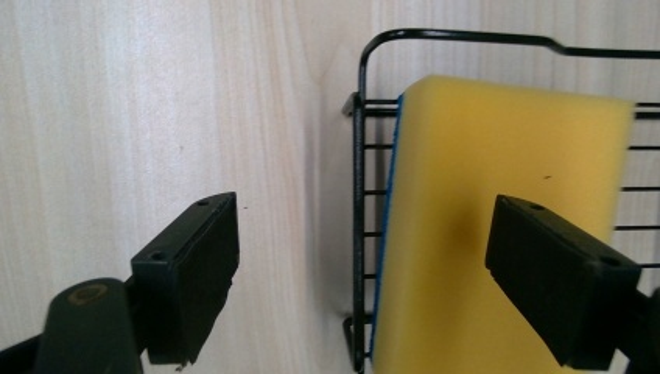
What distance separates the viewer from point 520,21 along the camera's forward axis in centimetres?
16.8

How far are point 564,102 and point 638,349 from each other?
7.4 cm

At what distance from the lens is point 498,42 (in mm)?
165

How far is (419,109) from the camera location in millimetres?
107

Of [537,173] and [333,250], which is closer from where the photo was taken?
[537,173]

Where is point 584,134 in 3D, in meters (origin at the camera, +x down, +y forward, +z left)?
(-0.017, 0.107, -0.081)

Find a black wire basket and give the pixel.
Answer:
[358,194]

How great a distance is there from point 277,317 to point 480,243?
111 mm

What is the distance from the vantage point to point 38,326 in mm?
162

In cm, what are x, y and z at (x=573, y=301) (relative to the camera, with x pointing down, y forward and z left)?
(2.2, 6.3, -4.6)

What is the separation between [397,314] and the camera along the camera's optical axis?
4.40 inches

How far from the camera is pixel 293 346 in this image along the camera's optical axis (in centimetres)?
17.6

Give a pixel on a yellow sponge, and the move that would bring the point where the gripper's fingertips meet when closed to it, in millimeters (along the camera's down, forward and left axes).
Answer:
(453,206), offset (0, -7, -30)

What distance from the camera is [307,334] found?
176 mm

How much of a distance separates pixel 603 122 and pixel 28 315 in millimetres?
251

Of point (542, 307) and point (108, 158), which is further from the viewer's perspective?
point (108, 158)

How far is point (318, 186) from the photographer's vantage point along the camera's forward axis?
0.551ft

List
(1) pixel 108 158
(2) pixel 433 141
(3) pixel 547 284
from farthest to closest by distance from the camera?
1. (1) pixel 108 158
2. (2) pixel 433 141
3. (3) pixel 547 284

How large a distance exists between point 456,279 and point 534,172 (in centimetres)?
4.2
